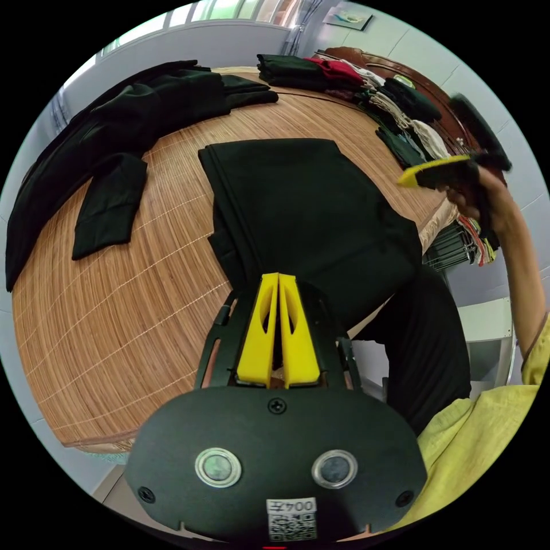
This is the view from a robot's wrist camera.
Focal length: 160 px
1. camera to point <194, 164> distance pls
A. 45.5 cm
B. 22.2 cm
B.
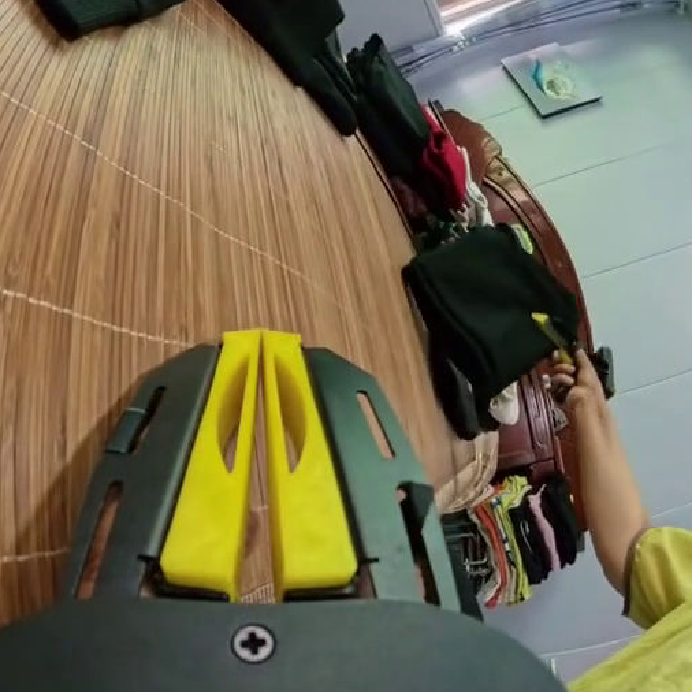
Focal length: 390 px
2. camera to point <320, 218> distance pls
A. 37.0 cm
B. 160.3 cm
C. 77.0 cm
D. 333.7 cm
A.
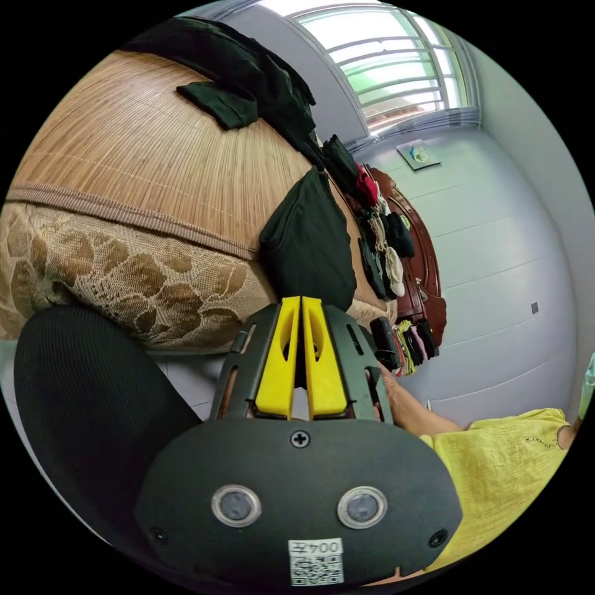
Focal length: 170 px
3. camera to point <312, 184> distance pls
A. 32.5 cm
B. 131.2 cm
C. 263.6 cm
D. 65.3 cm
A.
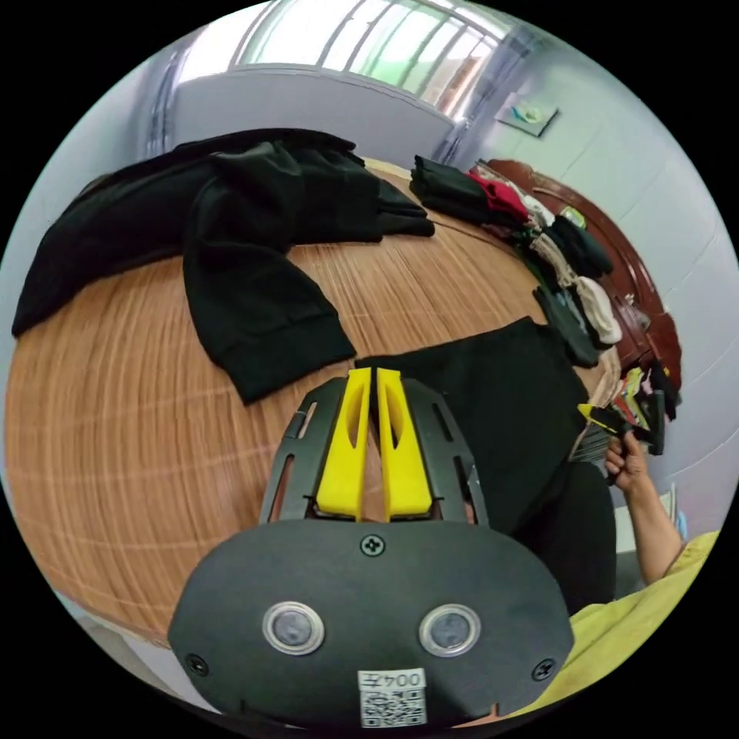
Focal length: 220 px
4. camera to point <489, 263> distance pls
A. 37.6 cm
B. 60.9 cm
B.
